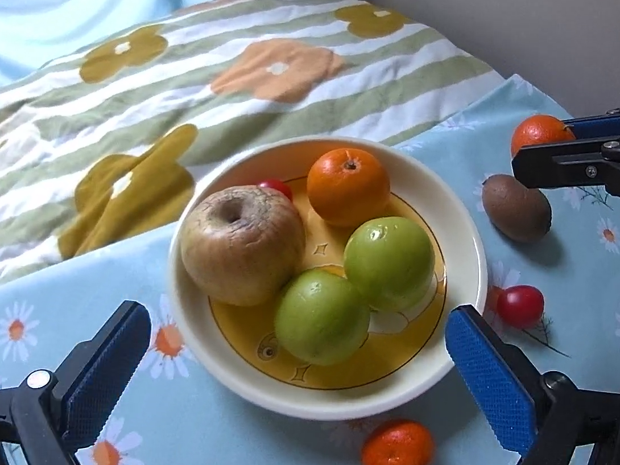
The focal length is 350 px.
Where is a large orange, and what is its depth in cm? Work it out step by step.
Location: (347, 184)
Endpoints: (306, 187), (389, 187)
Size in the image = 389 - 306 = 83 px
Physical size: about 5.6 cm
Depth = focal length * physical size / size in the image = 350 * 5.6 / 83 = 23.6 cm
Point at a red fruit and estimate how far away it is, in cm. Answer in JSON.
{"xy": [521, 304], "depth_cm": 18.9}
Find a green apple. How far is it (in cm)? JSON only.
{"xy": [322, 317], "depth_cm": 16.2}
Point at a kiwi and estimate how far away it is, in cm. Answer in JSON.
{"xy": [518, 209], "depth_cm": 22.8}
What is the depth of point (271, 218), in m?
0.182
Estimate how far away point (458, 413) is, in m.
0.171
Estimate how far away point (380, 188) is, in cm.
23.0
